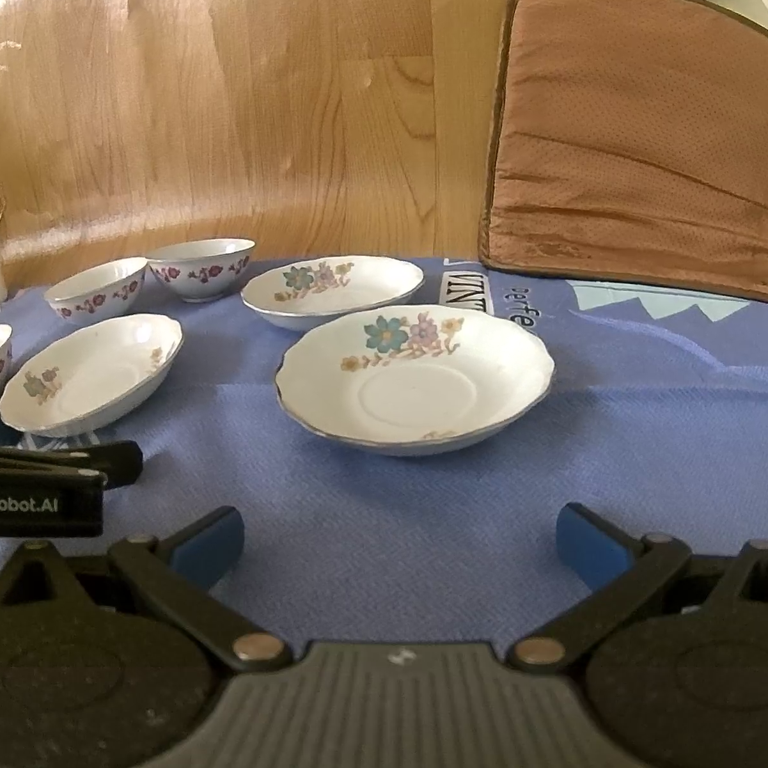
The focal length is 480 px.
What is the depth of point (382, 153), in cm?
42.1
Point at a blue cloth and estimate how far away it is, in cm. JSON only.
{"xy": [765, 421], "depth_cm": 17.4}
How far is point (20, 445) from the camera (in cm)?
19.4
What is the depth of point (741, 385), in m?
0.191
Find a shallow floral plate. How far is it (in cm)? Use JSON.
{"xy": [417, 377], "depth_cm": 22.4}
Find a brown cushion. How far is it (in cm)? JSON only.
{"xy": [655, 149], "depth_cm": 35.6}
